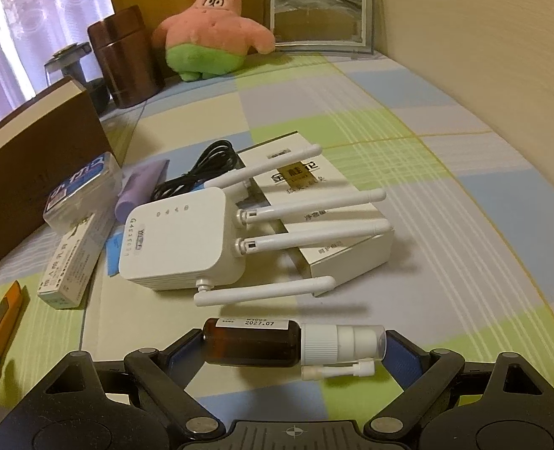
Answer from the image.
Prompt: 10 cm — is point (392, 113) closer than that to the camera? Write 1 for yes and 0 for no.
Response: 0

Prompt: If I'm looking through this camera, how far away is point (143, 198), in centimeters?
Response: Approximately 27.5 cm

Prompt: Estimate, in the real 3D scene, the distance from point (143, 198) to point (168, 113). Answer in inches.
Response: Approximately 9.9 in

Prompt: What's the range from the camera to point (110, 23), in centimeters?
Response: Approximately 42.4 cm

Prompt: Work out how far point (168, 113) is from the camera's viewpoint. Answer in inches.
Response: Approximately 18.3 in

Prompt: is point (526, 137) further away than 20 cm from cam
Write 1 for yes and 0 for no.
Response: 1

